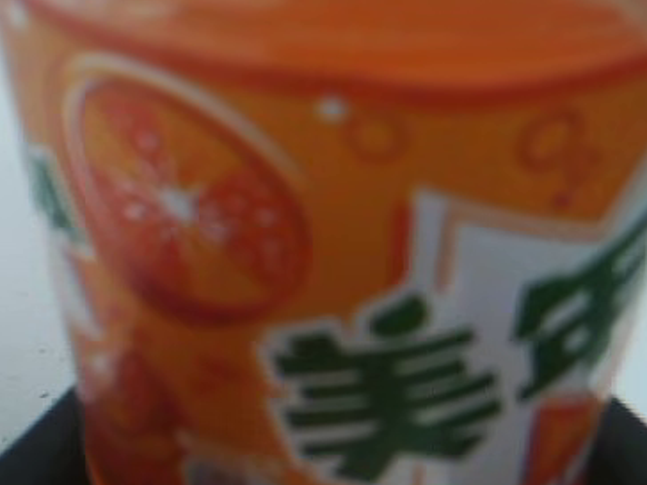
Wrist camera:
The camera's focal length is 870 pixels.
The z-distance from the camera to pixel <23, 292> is 24.8 centimetres.
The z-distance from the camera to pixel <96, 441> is 10.1 centimetres.
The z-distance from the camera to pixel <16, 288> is 24.9 centimetres.
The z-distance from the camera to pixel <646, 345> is 24.6 centimetres.
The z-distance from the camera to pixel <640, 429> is 10.0 centimetres.
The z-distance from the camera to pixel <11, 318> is 24.1 centimetres.
